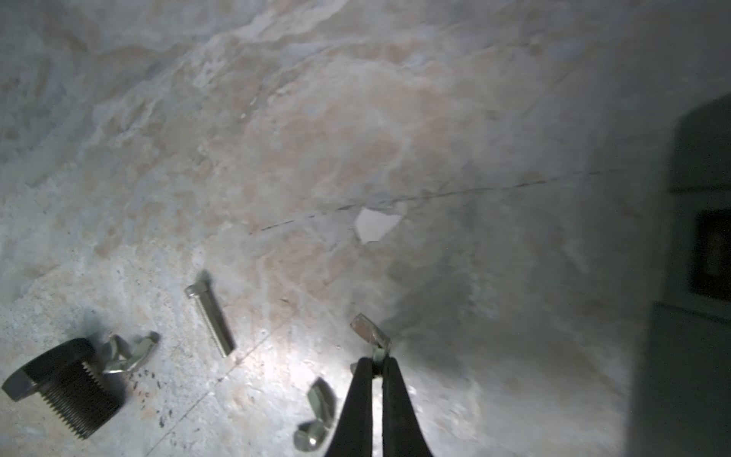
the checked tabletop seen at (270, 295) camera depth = not in frame
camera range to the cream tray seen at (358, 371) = not visible
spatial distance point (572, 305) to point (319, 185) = 4.7 inches
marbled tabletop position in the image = (356, 118)
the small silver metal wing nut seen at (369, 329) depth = 4.6 inches
